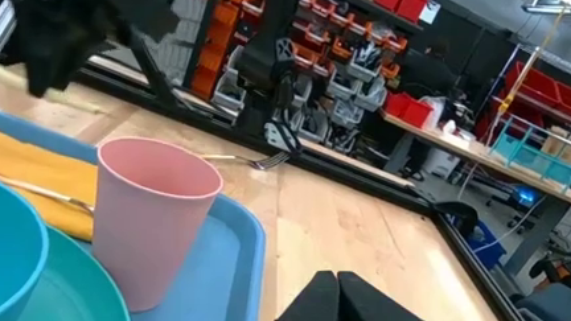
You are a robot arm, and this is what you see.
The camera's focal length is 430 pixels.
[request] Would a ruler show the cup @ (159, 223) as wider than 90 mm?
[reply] no
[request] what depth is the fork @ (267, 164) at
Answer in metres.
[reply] Roughly 0.675 m.
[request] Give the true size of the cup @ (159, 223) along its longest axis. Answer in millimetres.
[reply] close to 95 mm
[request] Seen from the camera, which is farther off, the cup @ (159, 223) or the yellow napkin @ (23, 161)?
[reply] The yellow napkin sits farther back.
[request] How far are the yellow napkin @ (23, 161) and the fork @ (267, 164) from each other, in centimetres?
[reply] Best guess: 35.2 cm.
